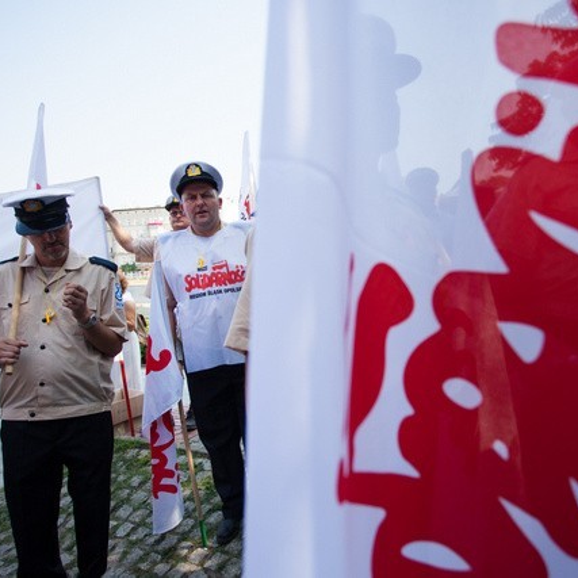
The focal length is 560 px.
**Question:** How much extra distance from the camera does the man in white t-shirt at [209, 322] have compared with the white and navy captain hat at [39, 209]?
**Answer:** About 39 cm.

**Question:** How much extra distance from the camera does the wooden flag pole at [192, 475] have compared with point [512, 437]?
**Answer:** About 173 cm.

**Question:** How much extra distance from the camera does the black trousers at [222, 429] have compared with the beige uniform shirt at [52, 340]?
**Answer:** About 50 cm.

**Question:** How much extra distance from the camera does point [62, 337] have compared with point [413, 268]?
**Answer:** About 119 cm.

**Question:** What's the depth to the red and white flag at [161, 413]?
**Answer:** Estimated at 264 cm.

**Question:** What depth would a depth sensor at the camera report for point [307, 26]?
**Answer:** It's roughly 95 cm from the lens.

